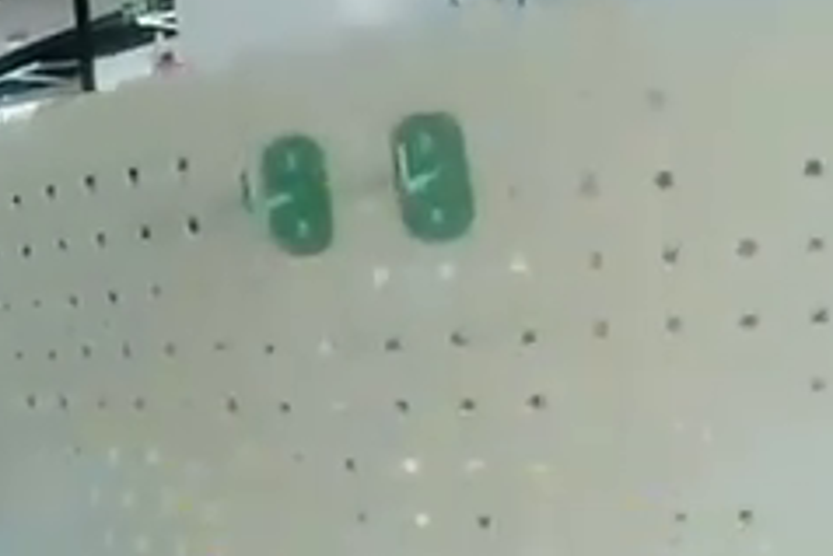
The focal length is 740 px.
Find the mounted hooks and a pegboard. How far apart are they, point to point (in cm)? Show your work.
Mounted hooks: pixel (435, 176), depth: about 25.4 cm
Pegboard: pixel (677, 400), depth: about 25.1 cm
Offset across the image: about 11.6 cm
Depth offset = 25.4 - 25.1 = 0.3 cm
Total distance = sqrt(offset across the image^2 + depth offset^2) = sqrt(11.6^2 + 0.3^2) = 11.6 cm
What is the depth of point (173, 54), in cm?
274.2
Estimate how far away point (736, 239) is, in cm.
23.3
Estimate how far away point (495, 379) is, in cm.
26.6
